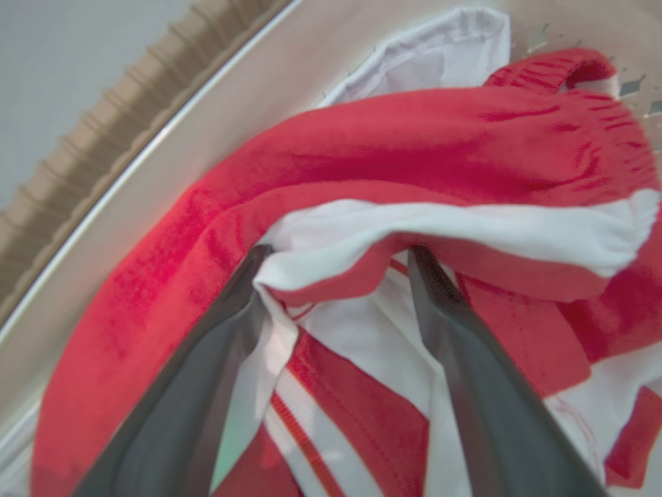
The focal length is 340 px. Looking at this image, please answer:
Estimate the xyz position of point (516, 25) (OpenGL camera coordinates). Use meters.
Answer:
(0.073, 0.088, -0.132)

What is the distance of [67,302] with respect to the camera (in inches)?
4.21

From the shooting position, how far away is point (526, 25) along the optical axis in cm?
13.1

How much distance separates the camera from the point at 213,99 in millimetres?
113

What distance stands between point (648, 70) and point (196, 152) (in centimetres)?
16.5

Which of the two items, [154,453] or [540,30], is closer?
[154,453]

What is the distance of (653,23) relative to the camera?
0.353ft

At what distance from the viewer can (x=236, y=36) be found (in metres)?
0.106

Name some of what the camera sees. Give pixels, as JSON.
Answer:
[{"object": "clothing", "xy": [407, 139]}]

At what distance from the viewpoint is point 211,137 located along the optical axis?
12.0cm

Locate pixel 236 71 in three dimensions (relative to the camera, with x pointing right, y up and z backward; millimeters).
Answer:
(-31, 59, -114)

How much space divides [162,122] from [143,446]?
0.293 feet

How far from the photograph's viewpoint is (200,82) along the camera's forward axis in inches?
4.21

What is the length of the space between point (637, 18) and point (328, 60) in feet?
0.353

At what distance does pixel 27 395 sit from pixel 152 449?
9.3cm

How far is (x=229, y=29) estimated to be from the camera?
10.3cm
